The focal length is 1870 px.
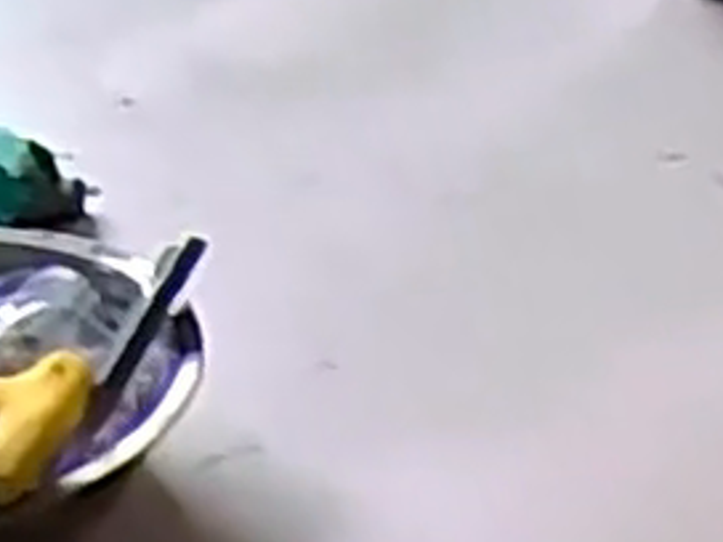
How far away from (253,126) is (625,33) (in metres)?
0.237

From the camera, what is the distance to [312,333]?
0.763 metres

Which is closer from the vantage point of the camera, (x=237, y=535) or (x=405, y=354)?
(x=237, y=535)

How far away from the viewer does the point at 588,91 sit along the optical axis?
972 millimetres

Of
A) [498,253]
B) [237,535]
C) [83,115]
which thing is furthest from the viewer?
[83,115]

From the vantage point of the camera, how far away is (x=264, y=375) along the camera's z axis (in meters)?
0.739

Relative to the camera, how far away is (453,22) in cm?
104.1

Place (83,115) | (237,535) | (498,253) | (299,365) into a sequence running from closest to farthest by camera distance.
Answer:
(237,535) → (299,365) → (498,253) → (83,115)

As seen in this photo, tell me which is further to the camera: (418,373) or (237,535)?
(418,373)

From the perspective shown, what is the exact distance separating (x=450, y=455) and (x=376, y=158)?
22.6 centimetres

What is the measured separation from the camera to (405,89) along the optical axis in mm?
964

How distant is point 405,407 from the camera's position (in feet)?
2.423

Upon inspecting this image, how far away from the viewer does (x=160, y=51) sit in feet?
3.261

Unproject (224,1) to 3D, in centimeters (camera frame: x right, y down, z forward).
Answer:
(-7.5, -14.8, 103.4)

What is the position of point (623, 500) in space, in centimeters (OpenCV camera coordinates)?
(9.7, 8.5, 68.6)

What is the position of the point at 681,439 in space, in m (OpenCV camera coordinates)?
(0.124, 0.066, 0.720)

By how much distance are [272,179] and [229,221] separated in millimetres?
55

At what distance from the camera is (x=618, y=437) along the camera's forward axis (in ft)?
2.376

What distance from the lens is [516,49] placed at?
1.014 m

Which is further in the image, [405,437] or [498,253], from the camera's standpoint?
[498,253]

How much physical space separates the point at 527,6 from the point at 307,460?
1.447 feet

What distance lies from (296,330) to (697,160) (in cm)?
25.2
